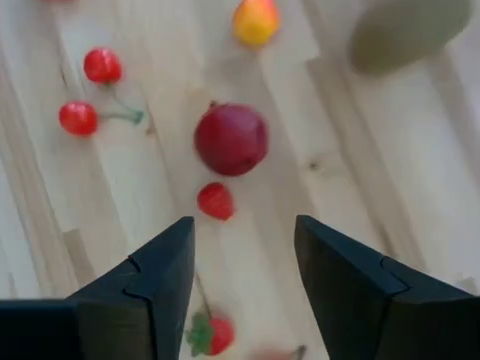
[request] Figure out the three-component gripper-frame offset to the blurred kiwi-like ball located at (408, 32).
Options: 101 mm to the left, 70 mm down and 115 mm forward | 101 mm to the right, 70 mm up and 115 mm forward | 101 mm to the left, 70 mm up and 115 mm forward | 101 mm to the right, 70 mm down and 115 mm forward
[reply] 101 mm to the right, 70 mm up and 115 mm forward
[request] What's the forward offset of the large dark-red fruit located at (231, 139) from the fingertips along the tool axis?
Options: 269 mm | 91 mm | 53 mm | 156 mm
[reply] 91 mm
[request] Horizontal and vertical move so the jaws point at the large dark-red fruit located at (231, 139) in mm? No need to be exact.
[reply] 4 mm to the left and 10 mm up
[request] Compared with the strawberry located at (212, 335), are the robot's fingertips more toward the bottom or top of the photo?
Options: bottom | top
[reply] top
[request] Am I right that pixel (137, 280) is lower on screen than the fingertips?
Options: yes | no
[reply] yes
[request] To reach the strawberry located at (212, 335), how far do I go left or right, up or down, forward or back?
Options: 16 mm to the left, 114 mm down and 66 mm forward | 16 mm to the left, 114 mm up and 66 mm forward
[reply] 16 mm to the left, 114 mm down and 66 mm forward
